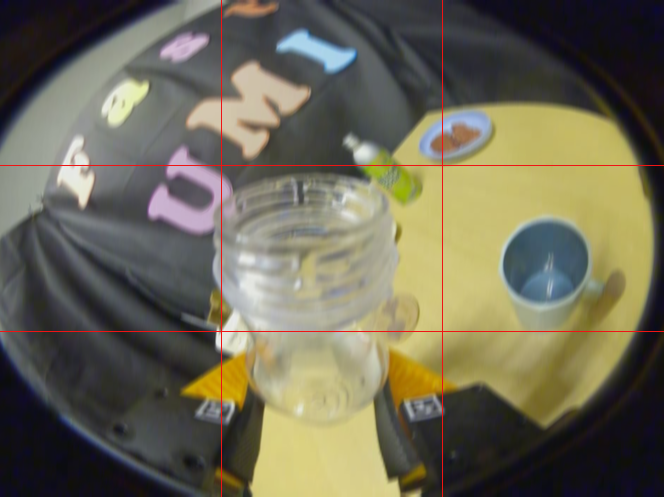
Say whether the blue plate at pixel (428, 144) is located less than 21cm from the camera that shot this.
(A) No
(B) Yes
(A)

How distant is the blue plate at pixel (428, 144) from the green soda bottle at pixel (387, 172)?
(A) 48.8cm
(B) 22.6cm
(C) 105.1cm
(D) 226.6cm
(B)

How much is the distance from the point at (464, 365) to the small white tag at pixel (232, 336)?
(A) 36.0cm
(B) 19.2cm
(A)

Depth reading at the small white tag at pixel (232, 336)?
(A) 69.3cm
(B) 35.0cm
(B)

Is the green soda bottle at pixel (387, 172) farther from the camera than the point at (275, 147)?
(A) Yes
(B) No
(B)

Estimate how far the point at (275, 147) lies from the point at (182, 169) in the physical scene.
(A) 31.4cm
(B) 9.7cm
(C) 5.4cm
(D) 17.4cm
(A)

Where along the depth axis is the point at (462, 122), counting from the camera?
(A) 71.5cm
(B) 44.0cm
(B)

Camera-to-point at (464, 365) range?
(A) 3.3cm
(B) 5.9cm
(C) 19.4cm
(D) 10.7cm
(C)

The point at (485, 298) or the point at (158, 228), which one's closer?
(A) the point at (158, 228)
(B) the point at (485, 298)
(B)

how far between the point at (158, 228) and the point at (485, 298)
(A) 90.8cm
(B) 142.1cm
(A)

